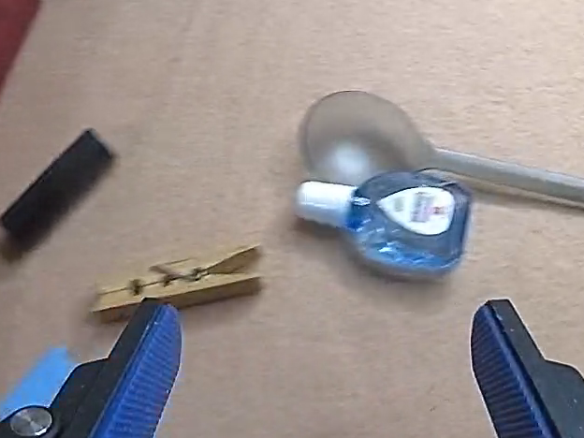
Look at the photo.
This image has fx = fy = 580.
Starting above the small bottle at (406,221), does the gripper need to move right in the image to reach the wooden clothespin?
no
Would pushing the wooden clothespin toward the small bottle at (406,221) send it rightward in this image?
yes
